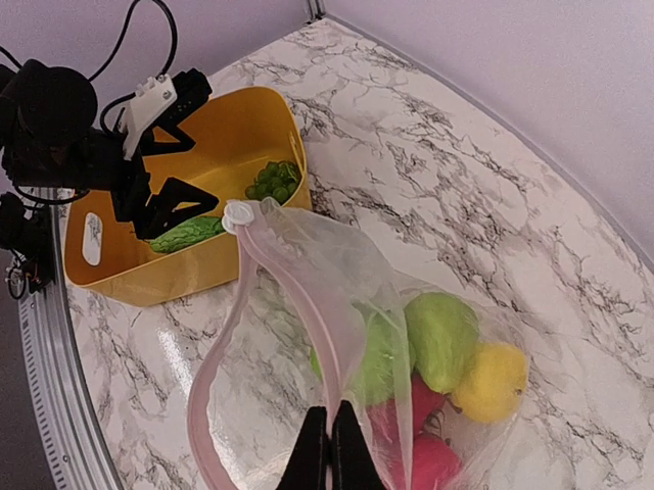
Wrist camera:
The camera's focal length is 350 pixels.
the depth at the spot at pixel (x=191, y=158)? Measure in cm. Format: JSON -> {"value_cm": 48}
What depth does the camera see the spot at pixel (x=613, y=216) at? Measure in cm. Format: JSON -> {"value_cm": 36}
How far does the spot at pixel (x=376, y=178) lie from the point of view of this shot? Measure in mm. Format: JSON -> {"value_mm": 450}
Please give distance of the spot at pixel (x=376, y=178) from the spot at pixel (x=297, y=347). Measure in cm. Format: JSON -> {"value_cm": 23}
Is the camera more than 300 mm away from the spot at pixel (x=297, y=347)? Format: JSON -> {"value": true}
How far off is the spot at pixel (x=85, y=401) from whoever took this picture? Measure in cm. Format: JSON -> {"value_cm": 38}
